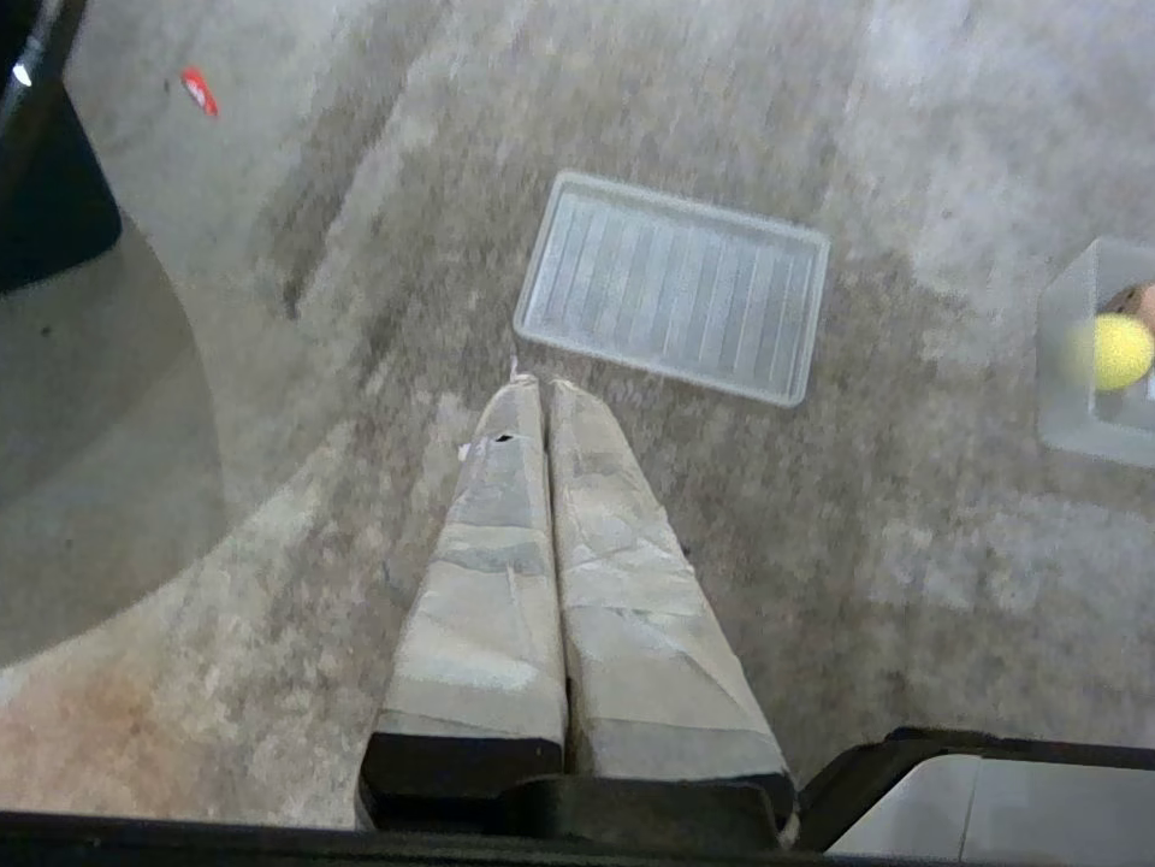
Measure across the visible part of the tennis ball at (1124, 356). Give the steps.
Real size ≈ 6.2 cm
Edges: (1124, 314), (1124, 387)
Size in pixels = 387 − 314 = 73 px
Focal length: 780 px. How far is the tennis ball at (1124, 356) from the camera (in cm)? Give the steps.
Distance = focal length × real size ÷ size in pixels = 780 × 6.2 ÷ 73 = 66.2 cm
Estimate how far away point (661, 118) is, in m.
0.80
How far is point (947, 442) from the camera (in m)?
0.69
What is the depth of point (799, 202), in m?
0.77
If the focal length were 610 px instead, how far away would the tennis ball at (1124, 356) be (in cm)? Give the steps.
Distance = focal length × real size ÷ size in pixels = 610 × 6.2 ÷ 73 = 51.8 cm
